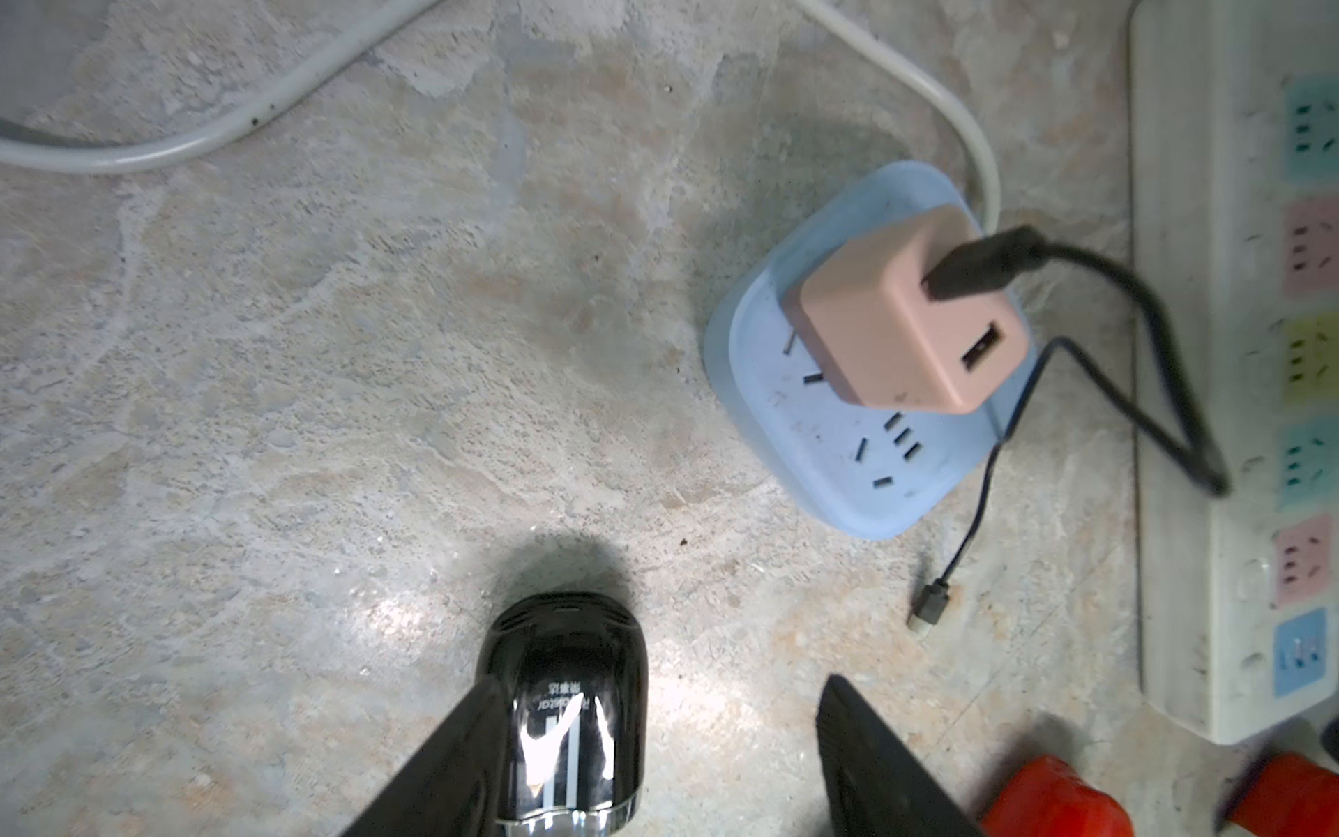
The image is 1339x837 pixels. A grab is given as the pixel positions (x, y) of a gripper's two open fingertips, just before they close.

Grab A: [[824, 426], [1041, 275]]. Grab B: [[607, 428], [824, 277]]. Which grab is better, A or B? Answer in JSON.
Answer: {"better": "A", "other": "finger_hits_object"}

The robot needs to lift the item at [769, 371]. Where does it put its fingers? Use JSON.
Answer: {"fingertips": [[827, 143], [1012, 451]]}

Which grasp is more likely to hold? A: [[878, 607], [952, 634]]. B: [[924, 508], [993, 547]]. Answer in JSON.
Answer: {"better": "B", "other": "slips"}

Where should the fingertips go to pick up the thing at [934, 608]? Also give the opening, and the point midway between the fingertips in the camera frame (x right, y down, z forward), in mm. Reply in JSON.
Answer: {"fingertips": [[918, 547], [973, 567]], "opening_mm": 30, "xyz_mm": [120, 51, 197]}

